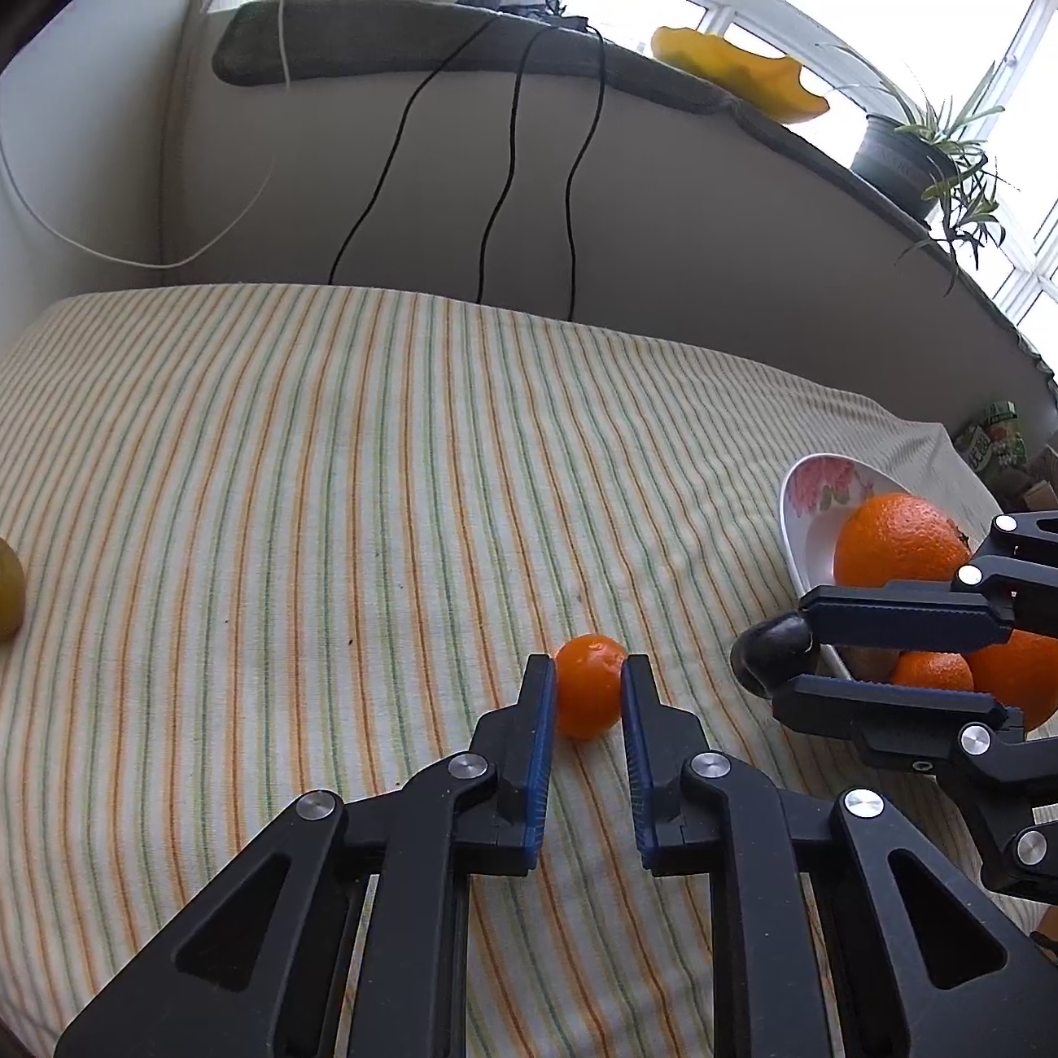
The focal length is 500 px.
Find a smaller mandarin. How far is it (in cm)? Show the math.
Position in the image: (587, 662)
Edges: (590, 634), (590, 738)
Apparent size = 738 - 634 = 104 px
Actual size ≈ 2.8 cm
Depth = focal length * actual size / apparent size = 500 * 2.8 / 104 = 13.5 cm
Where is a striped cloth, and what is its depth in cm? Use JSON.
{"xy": [302, 526], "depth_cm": 14.3}
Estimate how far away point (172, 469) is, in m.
0.132
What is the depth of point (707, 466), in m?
0.241
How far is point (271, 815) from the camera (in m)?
0.090
